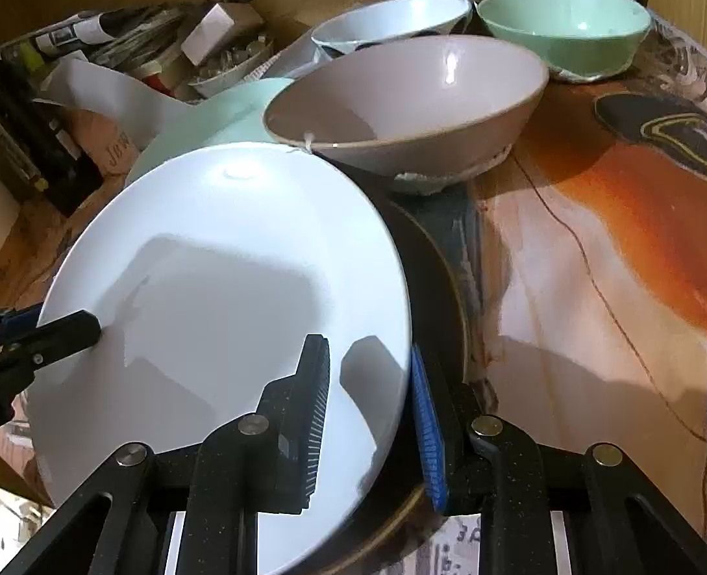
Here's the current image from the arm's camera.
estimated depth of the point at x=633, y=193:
6.0 in
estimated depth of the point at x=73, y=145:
14.0 in
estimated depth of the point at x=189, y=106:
14.8 in
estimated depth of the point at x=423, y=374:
4.0 in
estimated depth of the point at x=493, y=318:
5.9 in
